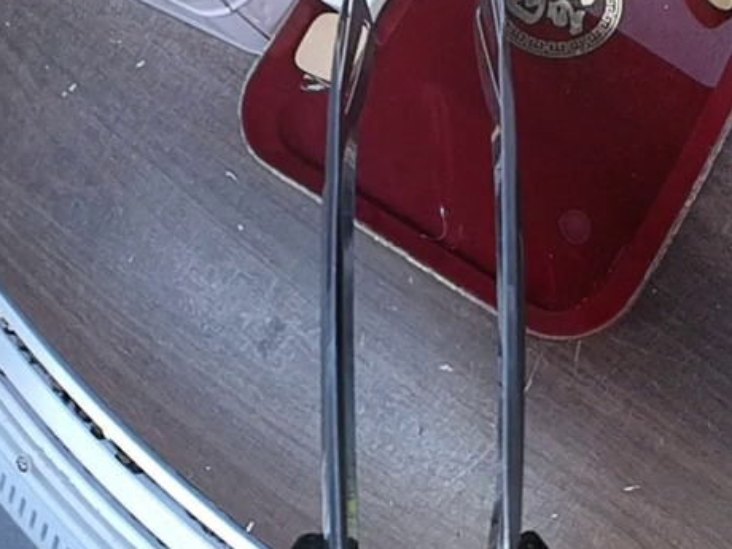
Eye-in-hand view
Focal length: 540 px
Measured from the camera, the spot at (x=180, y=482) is 239 millimeters away.
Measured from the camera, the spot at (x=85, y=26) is 257 millimeters away.
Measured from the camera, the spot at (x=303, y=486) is 221 millimeters away.
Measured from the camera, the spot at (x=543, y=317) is 182 millimeters away.
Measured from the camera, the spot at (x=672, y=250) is 177 millimeters away.
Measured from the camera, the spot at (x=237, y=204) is 227 millimeters away.
